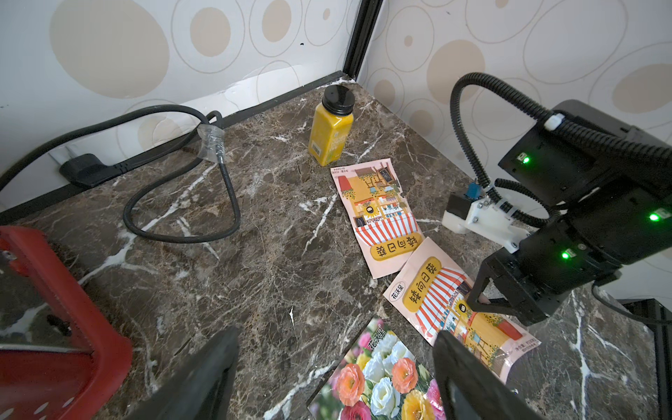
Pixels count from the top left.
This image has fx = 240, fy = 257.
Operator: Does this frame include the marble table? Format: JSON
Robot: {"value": true}
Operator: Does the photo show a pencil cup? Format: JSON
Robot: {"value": false}
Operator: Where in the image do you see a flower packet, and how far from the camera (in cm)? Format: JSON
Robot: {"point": [377, 378], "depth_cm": 25.5}
